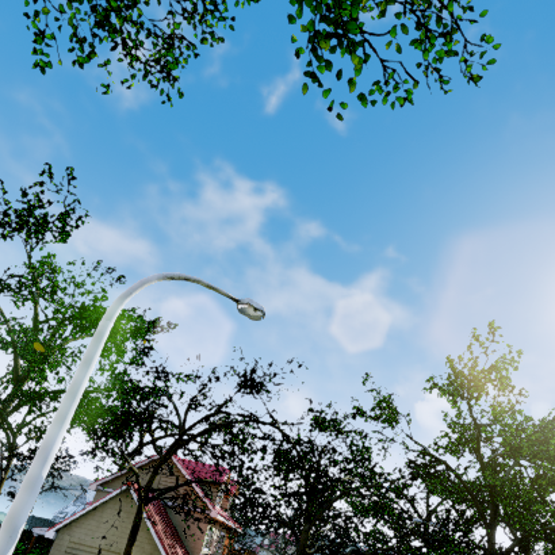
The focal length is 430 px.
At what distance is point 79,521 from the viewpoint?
22.6 m

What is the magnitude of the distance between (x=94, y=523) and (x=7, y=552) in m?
22.0

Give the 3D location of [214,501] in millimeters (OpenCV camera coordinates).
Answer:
(-4240, 15349, 27714)

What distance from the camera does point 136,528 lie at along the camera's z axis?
19.8 m

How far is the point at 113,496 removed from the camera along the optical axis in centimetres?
2311

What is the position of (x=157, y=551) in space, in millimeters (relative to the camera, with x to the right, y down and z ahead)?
(-6368, 14733, 21562)

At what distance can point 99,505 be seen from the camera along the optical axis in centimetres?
2305

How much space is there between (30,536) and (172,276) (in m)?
40.4

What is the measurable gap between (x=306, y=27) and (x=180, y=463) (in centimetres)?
2712

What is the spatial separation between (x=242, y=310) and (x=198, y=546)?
24.9 metres

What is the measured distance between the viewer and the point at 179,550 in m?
23.8

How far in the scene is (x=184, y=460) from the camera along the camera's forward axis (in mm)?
30224

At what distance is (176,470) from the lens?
28.6 metres

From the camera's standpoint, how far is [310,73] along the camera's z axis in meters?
10.5

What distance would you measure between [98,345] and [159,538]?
20.8 m

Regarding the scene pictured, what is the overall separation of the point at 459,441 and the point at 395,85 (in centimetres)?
1958

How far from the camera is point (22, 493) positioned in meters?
4.87

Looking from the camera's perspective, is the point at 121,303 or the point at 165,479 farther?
the point at 165,479

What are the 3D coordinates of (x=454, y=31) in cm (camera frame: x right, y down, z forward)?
(434, -585, 1129)
